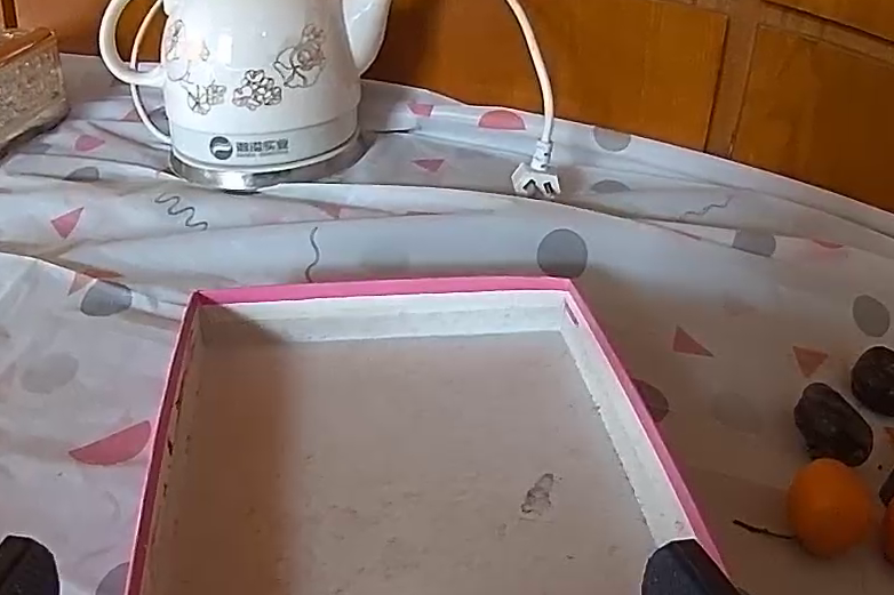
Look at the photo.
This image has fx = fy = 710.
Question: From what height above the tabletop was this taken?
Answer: around 21.1 centimetres

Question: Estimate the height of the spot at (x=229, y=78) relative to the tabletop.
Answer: around 7.8 centimetres

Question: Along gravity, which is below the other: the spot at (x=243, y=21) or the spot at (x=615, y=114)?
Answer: the spot at (x=615, y=114)

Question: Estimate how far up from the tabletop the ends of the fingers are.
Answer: around 10.4 centimetres

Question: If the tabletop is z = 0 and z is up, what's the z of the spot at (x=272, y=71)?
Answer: around 8.2 centimetres

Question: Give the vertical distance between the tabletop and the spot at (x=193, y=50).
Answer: around 9.7 centimetres

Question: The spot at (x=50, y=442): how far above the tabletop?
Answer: around 0.0 centimetres

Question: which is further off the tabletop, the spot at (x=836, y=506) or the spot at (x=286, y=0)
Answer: the spot at (x=286, y=0)

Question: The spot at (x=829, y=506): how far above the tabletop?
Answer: around 1.8 centimetres

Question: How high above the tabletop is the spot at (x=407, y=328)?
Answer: around 0.0 centimetres

